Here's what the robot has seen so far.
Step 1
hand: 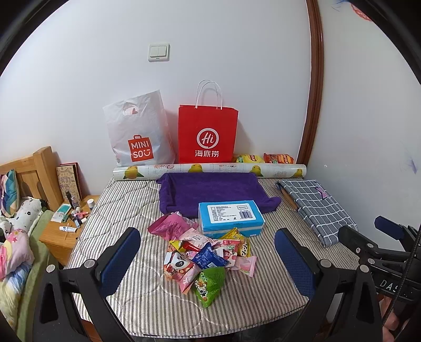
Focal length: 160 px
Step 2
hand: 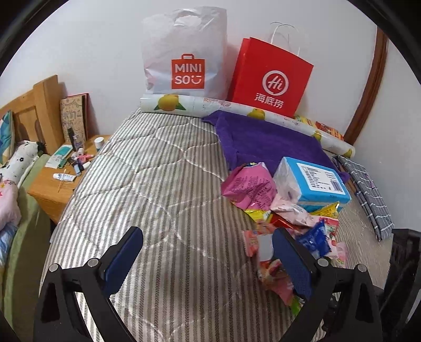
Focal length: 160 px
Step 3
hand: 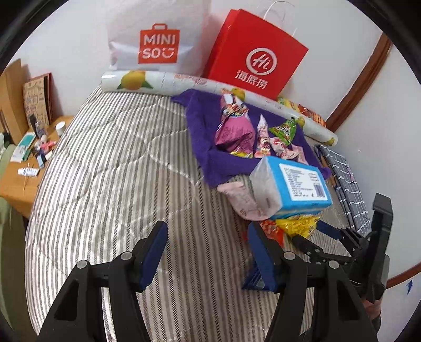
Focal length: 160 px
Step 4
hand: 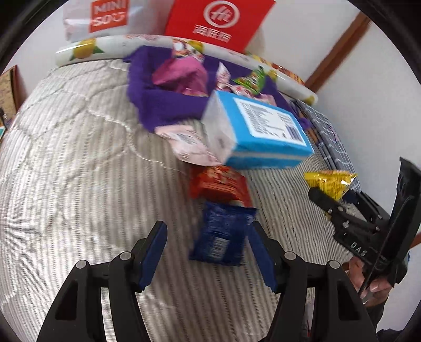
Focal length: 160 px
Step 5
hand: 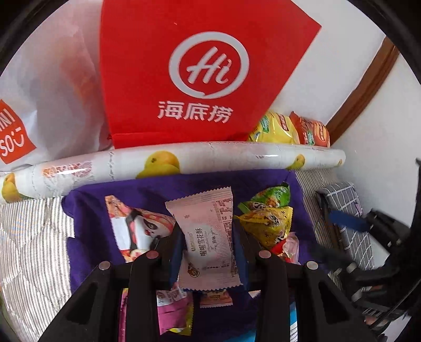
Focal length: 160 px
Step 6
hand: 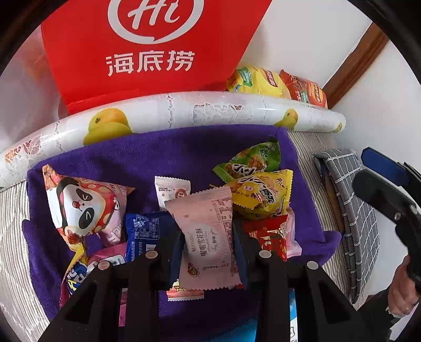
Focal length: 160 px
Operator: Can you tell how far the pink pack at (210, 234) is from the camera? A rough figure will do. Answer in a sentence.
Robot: The distance from the camera to the pink pack at (210, 234) is 0.11 m.
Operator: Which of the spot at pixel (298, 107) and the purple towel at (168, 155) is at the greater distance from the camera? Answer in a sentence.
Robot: From the camera's viewpoint, the farther of the spot at pixel (298, 107) and the purple towel at (168, 155) is the spot at pixel (298, 107).
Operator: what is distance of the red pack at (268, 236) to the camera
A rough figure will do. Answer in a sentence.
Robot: In camera coordinates, the red pack at (268, 236) has a depth of 0.13 m.
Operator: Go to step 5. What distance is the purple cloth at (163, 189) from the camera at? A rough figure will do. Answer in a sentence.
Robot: The distance from the camera to the purple cloth at (163, 189) is 0.20 m.
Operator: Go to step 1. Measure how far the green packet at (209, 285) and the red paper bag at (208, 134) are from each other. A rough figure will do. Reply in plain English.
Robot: Straight-line distance, the green packet at (209, 285) to the red paper bag at (208, 134): 0.51 m.
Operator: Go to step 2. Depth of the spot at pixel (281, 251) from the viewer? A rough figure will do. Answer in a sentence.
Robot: Relative to the camera, the spot at pixel (281, 251) sits at a depth of 0.09 m.
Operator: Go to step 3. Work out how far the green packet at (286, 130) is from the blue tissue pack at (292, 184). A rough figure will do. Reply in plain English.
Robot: Straight-line distance, the green packet at (286, 130) to the blue tissue pack at (292, 184): 0.23 m.
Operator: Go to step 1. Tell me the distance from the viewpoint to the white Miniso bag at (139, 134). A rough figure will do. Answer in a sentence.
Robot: The white Miniso bag at (139, 134) appears at a camera distance of 0.53 m.
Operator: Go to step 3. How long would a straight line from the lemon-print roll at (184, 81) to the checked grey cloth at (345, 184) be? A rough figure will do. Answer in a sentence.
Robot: The estimated distance from the checked grey cloth at (345, 184) to the lemon-print roll at (184, 81) is 0.53 m.
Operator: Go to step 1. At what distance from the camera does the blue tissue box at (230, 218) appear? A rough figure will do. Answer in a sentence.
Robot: Looking through the camera, the blue tissue box at (230, 218) is about 0.38 m away.
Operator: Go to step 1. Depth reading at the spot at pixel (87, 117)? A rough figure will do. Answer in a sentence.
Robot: The distance between the lens and the spot at pixel (87, 117) is 0.56 m.
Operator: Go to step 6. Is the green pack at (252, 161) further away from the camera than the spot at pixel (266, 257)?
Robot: Yes.
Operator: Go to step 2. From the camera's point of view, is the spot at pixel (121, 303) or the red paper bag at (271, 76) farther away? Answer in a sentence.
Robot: Between the red paper bag at (271, 76) and the spot at pixel (121, 303), the greater distance from the camera belongs to the red paper bag at (271, 76).
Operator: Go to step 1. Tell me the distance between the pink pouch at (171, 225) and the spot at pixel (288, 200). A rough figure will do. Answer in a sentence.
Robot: The estimated distance from the spot at pixel (288, 200) to the pink pouch at (171, 225) is 0.43 m.
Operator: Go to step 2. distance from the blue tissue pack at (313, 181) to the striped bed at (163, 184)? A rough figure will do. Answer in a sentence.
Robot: Taking depth into account, the blue tissue pack at (313, 181) and the striped bed at (163, 184) are 0.24 m apart.
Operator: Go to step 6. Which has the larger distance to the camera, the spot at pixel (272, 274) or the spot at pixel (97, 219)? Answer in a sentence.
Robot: Measured from the camera, the farther of the spot at pixel (272, 274) and the spot at pixel (97, 219) is the spot at pixel (97, 219).
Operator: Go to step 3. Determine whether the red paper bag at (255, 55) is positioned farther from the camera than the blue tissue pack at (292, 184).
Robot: Yes.
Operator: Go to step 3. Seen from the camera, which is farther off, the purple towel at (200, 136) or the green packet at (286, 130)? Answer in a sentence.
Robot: In terms of distance to the camera, between the purple towel at (200, 136) and the green packet at (286, 130) the larger belongs to the green packet.
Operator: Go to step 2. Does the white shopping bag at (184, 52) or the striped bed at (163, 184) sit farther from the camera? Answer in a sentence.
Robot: Checking the white shopping bag at (184, 52) against the striped bed at (163, 184), the farther from the camera turns out to be the white shopping bag.
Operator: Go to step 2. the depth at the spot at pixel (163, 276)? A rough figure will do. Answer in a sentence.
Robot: The camera is separated from the spot at pixel (163, 276) by 0.15 m.
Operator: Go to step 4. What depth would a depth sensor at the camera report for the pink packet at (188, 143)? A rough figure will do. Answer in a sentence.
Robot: The pink packet at (188, 143) has a depth from the camera of 0.16 m.
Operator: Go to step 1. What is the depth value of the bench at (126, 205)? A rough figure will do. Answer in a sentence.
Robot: From where the picture was taken, the bench at (126, 205) is about 0.47 m away.
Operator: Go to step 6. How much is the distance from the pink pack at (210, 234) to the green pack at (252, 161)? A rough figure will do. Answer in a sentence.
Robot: The estimated distance from the green pack at (252, 161) to the pink pack at (210, 234) is 0.10 m.
